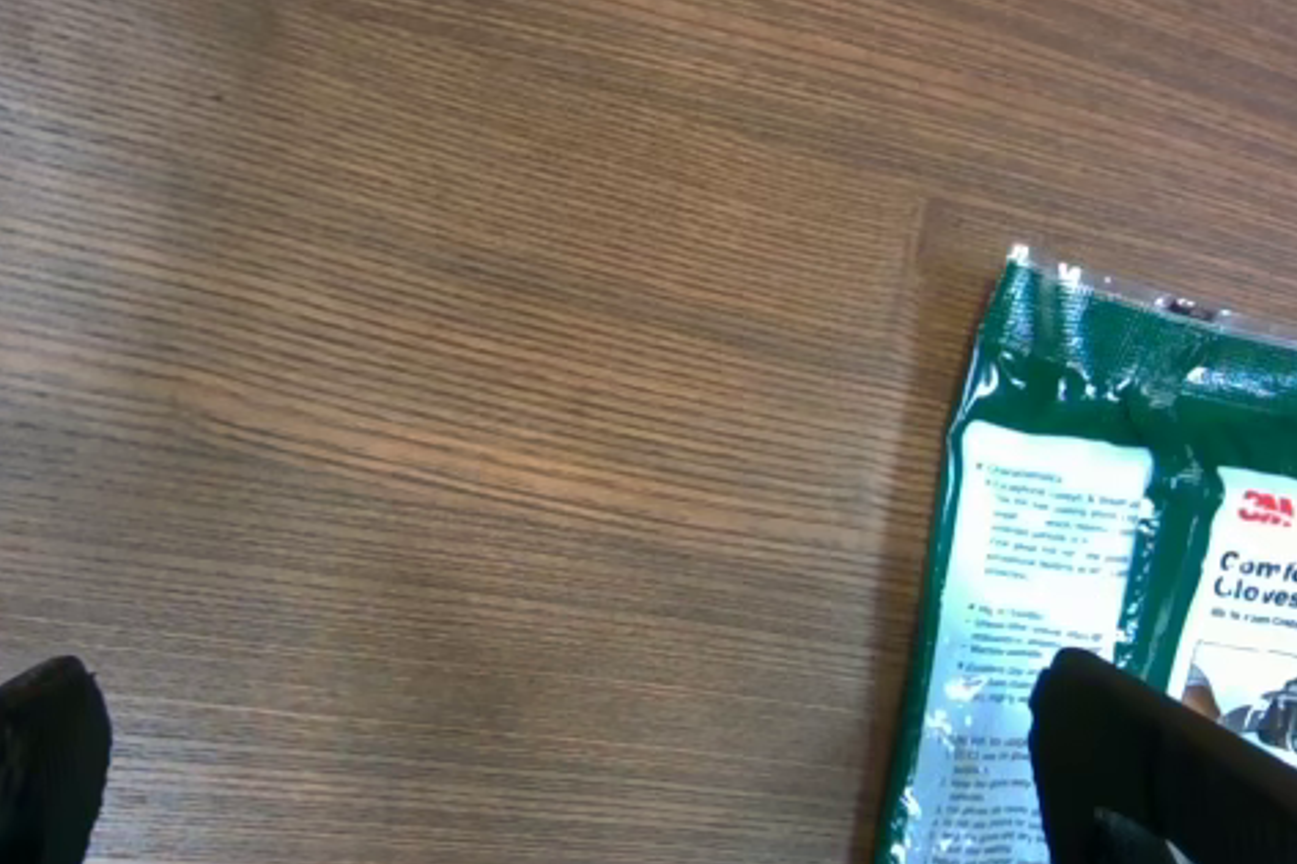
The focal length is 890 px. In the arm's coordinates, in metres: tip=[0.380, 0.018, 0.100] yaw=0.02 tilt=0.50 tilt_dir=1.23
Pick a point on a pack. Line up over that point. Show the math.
Pack: at (1161, 536)
Spot straight below the gripper: (470, 539)
Error right in the image ≈ 0.189 m
Error up in the image ≈ -0.003 m
Image right, in the arm's axes = (cos(yaw), sin(yaw)) = (cos(0.02), sin(0.02)) = (1.000, 0.020)
Image up, in the arm's axes = (-sin(yaw), cos(yaw)) = (-0.020, 1.000)
Move = error right · image right + error up · image up = 0.189 · (1.000, 0.020) + (-0.003) · (-0.020, 1.000) = (0.189, 0.001) m
Goal = tip + move = (0.380, 0.018) + (0.189, 0.001) = (0.569, 0.019) m
Length of the move = √(0.189² + 0.001²) = 0.189 m
Already lined up (within 0.02 m)? 0.189 ≥ 0.02, so no
